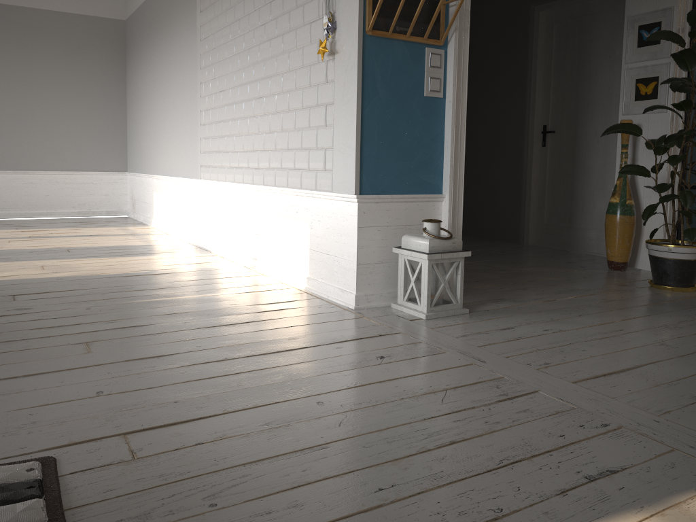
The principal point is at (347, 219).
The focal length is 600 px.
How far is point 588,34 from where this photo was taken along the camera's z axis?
5.37m

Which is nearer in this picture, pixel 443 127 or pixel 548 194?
pixel 443 127

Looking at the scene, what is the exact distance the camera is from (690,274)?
374cm

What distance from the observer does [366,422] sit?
1.75 metres

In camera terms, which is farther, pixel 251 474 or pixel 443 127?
pixel 443 127

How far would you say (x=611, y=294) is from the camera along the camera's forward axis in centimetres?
363

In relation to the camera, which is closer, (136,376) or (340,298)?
(136,376)

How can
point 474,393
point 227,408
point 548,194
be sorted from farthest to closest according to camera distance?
point 548,194 > point 474,393 > point 227,408

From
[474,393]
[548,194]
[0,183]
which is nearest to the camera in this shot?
[474,393]

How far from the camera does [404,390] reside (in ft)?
6.59

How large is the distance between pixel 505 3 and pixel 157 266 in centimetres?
425

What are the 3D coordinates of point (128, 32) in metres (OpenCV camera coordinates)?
(-2.90, -2.47, 7.94)

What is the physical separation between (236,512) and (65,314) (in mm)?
1981

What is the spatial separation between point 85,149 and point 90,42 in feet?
4.56

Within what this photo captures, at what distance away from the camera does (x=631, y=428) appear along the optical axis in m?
1.75

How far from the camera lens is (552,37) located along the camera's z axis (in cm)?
569

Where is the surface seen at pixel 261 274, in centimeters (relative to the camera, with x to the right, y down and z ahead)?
(-59, 37, 407)

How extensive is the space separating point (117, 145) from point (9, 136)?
1.27 meters

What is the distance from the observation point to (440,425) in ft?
5.72

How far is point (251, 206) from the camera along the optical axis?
172 inches

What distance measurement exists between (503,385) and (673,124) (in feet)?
10.5

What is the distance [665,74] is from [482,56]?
7.38 ft

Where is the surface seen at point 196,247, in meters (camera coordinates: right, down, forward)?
(-1.33, 0.24, 5.28)
